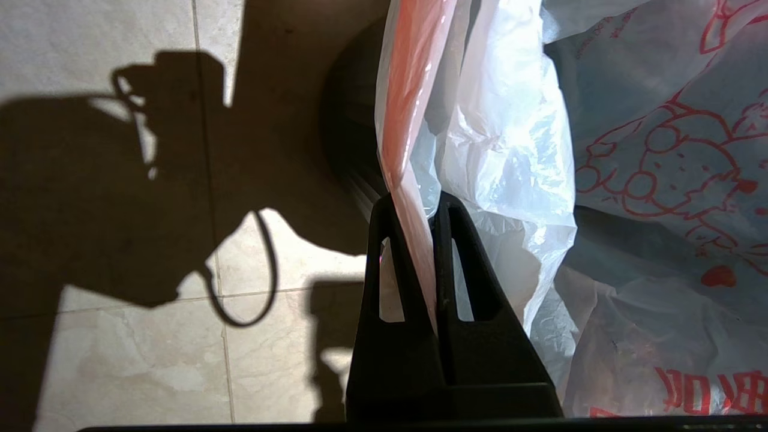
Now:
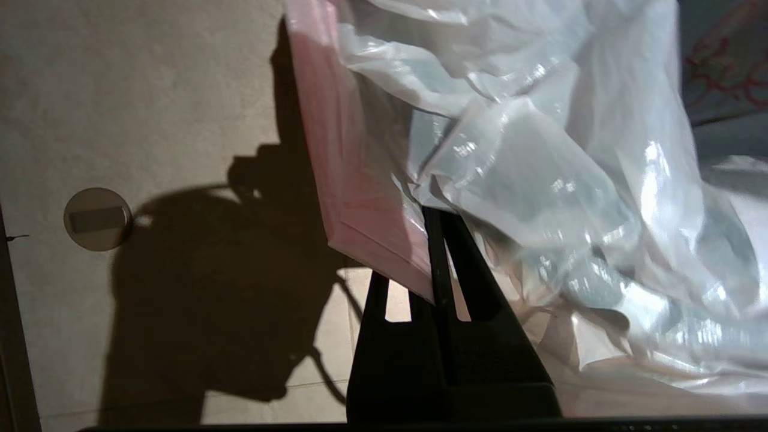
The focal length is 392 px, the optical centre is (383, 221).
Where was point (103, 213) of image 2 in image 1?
out of view
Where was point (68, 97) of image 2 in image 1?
out of view
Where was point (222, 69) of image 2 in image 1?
out of view
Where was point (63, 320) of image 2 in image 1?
out of view
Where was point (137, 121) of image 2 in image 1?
out of view
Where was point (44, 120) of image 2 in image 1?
out of view
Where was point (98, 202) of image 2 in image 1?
out of view
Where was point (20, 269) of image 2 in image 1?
out of view
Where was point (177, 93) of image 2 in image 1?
out of view
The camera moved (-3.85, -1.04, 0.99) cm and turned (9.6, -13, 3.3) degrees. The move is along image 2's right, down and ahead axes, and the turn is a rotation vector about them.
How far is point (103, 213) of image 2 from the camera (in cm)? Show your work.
Same point in image 1: out of view, so can't triangulate
Depth by eye ≈ 35.2 cm
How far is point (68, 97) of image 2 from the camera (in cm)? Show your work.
Same point in image 1: out of view, so can't triangulate
Depth by eye ≈ 34.1 cm
